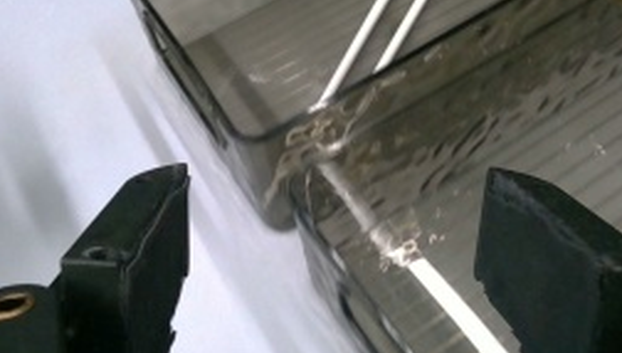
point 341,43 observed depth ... 32 cm.
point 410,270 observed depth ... 24 cm.
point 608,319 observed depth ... 7 cm.
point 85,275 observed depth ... 6 cm.
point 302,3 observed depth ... 34 cm.
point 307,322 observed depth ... 23 cm.
